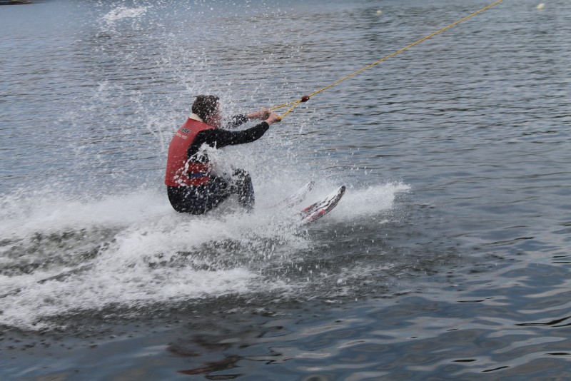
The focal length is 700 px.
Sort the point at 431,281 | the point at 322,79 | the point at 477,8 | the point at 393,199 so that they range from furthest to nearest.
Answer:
the point at 477,8, the point at 322,79, the point at 393,199, the point at 431,281

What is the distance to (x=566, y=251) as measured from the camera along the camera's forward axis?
9789mm

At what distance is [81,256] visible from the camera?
415 inches

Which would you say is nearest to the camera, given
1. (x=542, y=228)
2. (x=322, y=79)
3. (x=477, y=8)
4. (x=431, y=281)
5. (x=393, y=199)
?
(x=431, y=281)

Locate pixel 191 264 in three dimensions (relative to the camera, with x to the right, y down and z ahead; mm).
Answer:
(-1355, 1067, 10070)

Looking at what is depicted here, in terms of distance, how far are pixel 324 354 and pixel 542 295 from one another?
3018 mm

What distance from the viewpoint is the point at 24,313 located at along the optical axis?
8.53 meters

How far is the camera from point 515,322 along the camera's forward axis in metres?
7.84

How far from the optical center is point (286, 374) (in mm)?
6949

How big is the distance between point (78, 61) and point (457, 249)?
32329 millimetres

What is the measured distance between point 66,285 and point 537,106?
1532 cm

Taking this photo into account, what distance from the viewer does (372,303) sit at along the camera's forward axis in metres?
8.39

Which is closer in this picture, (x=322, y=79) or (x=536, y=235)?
(x=536, y=235)

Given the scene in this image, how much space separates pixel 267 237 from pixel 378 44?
29254mm

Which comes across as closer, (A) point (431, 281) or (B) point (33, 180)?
(A) point (431, 281)

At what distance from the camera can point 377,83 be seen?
27016 mm

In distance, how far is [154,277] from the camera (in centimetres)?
959

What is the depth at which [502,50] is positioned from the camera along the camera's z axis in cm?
3216

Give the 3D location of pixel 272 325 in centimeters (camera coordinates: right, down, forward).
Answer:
(-15, 155, 798)

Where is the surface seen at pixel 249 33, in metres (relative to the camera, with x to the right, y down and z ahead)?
(-2.51, -10.91, 48.56)

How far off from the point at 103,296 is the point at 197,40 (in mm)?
39503

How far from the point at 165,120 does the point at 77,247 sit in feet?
38.6

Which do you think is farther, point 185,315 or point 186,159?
point 186,159
